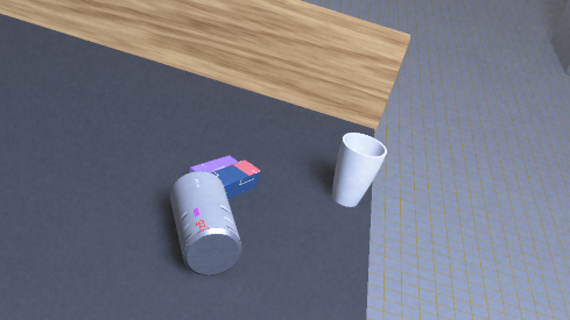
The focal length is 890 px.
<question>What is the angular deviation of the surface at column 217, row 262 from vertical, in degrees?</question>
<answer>approximately 0°</answer>
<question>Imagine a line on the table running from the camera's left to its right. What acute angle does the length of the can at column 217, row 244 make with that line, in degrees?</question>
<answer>approximately 76°</answer>
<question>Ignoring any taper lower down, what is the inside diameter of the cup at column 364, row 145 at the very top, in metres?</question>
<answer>approximately 0.057 metres</answer>
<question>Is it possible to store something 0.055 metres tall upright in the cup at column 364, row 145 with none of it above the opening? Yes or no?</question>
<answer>yes</answer>
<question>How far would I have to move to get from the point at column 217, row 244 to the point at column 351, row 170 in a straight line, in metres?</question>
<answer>approximately 0.272 metres</answer>
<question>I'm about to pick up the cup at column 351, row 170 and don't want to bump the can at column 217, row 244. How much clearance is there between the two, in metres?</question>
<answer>approximately 0.185 metres</answer>
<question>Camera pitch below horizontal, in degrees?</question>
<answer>approximately 29°</answer>
